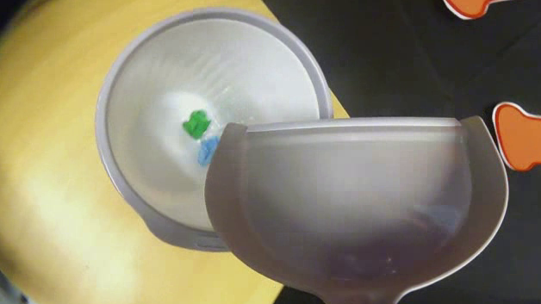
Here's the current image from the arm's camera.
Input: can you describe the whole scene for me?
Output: a round greyish bowl-like container sits on a yellow wood-look surface, with a small green piece and a small blue piece inside it. a grey scoop-shaped thing is in front, covering part of the container. off to the right there's a black surface with orange shapes that have white edges.
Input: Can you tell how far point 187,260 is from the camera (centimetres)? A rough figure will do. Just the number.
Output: 41
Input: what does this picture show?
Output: it shows a grey scoop-like object held over the edge of a round grey container with small green and blue pieces in it.
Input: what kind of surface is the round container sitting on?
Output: it's on a yellowish, wood-look surface.
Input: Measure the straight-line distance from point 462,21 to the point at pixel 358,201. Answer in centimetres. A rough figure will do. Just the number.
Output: 34
